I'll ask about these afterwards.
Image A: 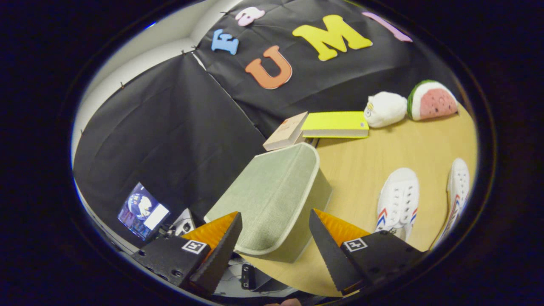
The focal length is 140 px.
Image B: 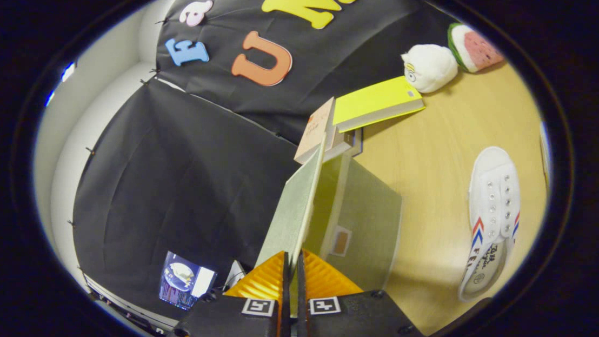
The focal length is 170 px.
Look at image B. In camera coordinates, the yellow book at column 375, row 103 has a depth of 418 millimetres.
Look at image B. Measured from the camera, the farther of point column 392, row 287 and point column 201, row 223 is point column 201, row 223.
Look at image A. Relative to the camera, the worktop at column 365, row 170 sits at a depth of 319 millimetres.
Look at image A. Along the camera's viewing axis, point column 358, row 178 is 315 millimetres out.
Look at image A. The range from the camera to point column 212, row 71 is 808 millimetres.
